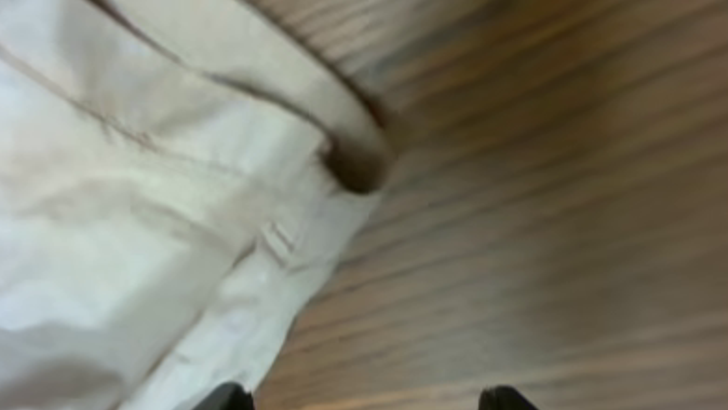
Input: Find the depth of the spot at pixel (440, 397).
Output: around 0.234 m
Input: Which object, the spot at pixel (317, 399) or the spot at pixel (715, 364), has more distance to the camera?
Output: the spot at pixel (317, 399)
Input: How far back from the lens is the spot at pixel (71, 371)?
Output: around 0.240 m
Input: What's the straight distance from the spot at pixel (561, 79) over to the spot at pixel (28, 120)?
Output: around 0.175 m
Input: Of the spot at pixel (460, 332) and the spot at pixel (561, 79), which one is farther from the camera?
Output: the spot at pixel (460, 332)
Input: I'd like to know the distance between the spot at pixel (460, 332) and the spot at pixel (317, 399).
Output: around 0.067 m
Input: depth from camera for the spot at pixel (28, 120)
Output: around 0.204 m
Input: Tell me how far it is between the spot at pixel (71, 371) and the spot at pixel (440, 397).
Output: around 0.146 m
